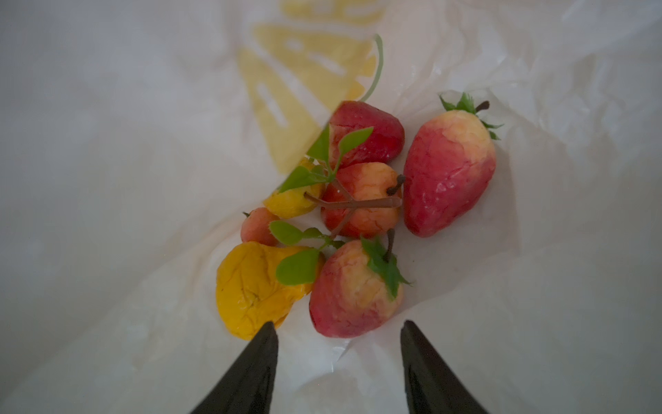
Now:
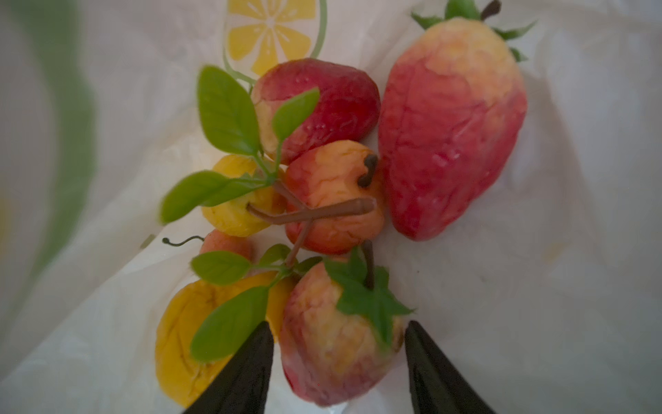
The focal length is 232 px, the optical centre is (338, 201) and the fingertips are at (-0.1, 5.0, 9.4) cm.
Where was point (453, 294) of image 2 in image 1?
[436, 277]
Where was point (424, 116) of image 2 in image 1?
[436, 160]
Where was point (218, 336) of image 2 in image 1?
[292, 268]
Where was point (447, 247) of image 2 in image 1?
[435, 247]
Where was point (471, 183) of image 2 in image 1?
[457, 205]
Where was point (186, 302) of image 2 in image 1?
[245, 254]
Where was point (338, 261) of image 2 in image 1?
[366, 240]
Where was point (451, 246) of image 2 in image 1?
[438, 247]
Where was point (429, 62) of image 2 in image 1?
[444, 131]
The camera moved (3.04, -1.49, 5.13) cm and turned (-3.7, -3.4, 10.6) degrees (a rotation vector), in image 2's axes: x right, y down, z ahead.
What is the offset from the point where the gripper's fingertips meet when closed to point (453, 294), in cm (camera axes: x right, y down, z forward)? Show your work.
Same point in image 1: (436, 277)
Lens distortion: small
Without the rotation = (436, 277) rotated by (3.7, 3.4, -10.6) degrees = (462, 242)
Disparity in y = 242 - 294 = -52 px
Pixels from centre = 242 - 201 = 41 px
Depth = (focal length × move down - pixels from centre × move ahead) / disparity = (232 × (-1.49) - 41 × 5.13) / (-52) = (-345.68 - 210.33) / (-52) = -556.01 / (-52) = 10.7 cm
Right of the camera ≈ 5.3 cm
Down from the camera ≈ 4.0 cm
Offset = (right, down, depth) - fingertips = (5.3, 4.0, 10.7) - (-0.1, 5.0, 9.4) = (5.4, -1.0, 1.3) cm
If I closed now, would that point be between the fingertips? no
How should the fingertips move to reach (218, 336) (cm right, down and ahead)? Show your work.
Same point in image 1: (292, 268)
Lens distortion: small
Without the rotation = (292, 268) rotated by (3.7, 3.4, -10.6) degrees = (318, 257)
Disparity in x = 318 - 218 = 100 px
Pixels from centre = 318 - 338 = -20 px
Depth = (focal length × move right - pixels from centre × move ahead) / disparity = (232 × 3.04 - (-20) × 5.13) / 100 = (705.28 - (-102.6)) / 100 = 807.88 / 100 = 8.1 cm
Right of the camera ≈ -4.2 cm
Down from the camera ≈ 4.4 cm
Offset = (right, down, depth) - fingertips = (-4.2, 4.4, 8.1) - (-0.1, 5.0, 9.4) = (-4.1, -0.6, -1.3) cm
If I closed now, would that point be between the fingertips? maybe
